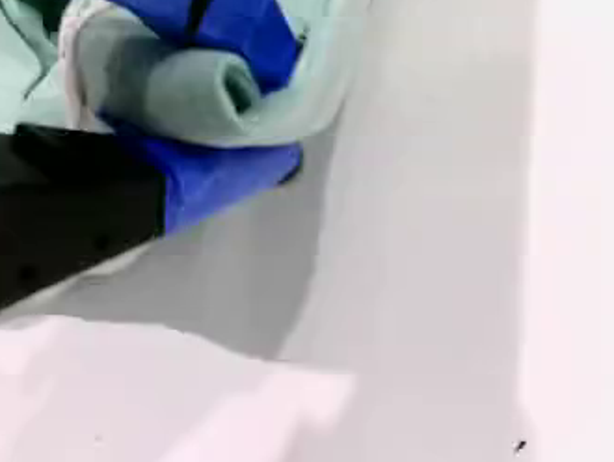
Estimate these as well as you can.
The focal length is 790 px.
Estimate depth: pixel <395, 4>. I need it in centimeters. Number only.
19.0
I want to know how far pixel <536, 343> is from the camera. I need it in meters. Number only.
0.166
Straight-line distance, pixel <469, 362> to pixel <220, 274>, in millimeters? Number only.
74
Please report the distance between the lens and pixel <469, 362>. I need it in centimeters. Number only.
17.4
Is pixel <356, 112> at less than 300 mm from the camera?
yes
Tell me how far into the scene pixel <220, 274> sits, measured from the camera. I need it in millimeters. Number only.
216
